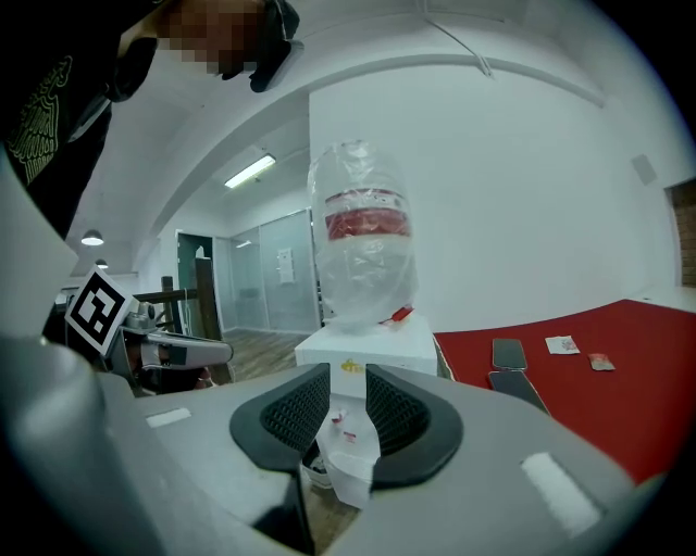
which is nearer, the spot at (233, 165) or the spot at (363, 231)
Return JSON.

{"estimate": "spot at (363, 231)"}

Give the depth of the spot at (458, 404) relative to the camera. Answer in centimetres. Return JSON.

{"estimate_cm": 5.0}

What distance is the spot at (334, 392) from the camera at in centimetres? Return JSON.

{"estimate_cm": 31.1}

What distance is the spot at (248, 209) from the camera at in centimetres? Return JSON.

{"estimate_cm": 299.7}

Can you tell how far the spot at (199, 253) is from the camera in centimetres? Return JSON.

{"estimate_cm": 111.1}

